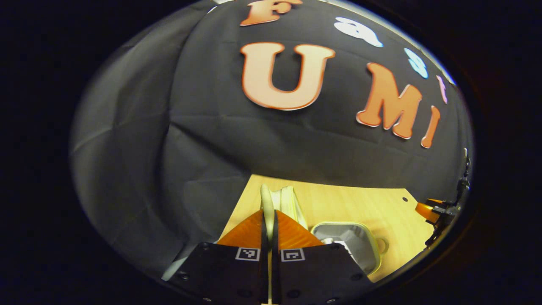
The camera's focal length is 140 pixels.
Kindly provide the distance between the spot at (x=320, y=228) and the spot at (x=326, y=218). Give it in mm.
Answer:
Best guess: 123 mm.
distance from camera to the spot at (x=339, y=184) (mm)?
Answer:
Around 669 mm.
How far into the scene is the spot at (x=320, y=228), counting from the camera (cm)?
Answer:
I'd say 38.0 cm.
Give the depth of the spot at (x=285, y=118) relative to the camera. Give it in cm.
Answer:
The depth is 50.5 cm.
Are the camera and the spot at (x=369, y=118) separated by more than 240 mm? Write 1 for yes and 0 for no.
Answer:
1
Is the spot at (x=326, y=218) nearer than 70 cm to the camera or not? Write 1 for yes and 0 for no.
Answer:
1
